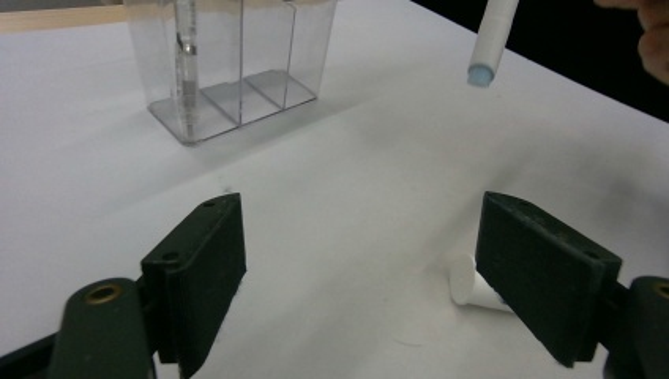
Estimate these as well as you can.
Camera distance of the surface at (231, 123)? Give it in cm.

Roughly 24.4 cm.

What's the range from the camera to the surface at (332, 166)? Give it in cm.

Close to 24.4 cm.

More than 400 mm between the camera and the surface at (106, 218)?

no

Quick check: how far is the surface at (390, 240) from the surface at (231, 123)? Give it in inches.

5.4 in or so.

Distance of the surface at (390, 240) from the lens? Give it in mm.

I'd estimate 206 mm.

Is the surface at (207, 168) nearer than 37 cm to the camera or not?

yes

